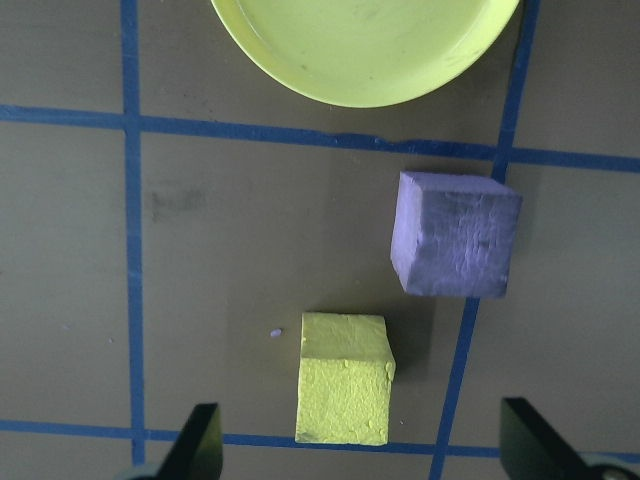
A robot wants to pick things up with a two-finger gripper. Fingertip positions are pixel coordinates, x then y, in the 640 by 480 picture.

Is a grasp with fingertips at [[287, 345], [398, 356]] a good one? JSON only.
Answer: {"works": true}

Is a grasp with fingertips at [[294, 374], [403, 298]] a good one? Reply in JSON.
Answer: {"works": false, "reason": "finger_hits_object"}

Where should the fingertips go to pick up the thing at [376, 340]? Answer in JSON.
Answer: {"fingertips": [[282, 373], [399, 377]]}

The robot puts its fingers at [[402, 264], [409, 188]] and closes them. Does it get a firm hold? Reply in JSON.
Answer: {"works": false, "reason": "too_narrow"}

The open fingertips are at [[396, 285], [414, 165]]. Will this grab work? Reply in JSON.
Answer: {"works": true}

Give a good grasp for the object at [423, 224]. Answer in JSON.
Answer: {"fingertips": [[380, 256], [512, 185]]}

